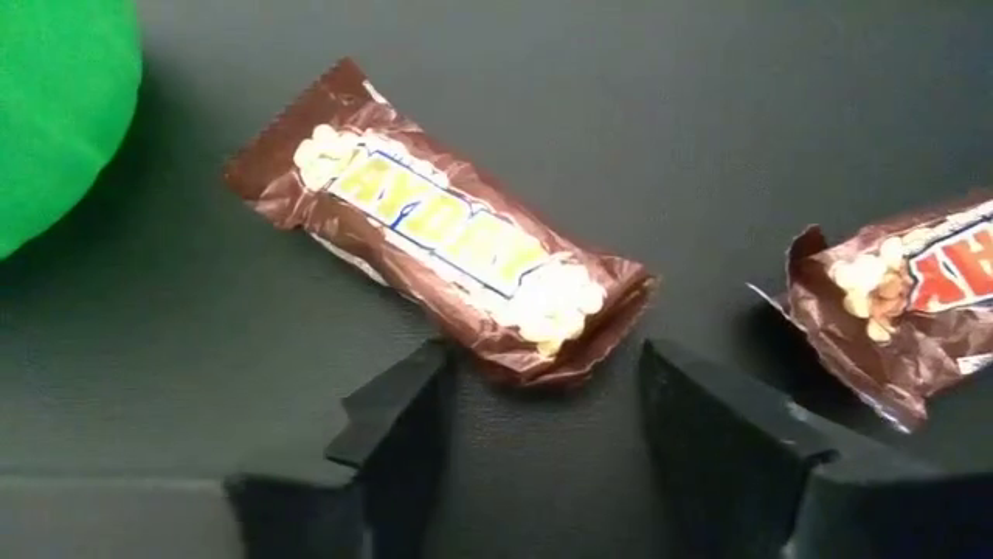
The brown PayDay bar is on the left or the right of the end effector? -> left
Up-down offset from the TCP line to the brown PayDay bar, per the wrist camera? I need it in m. Number only. Positive means up. -> 0.032
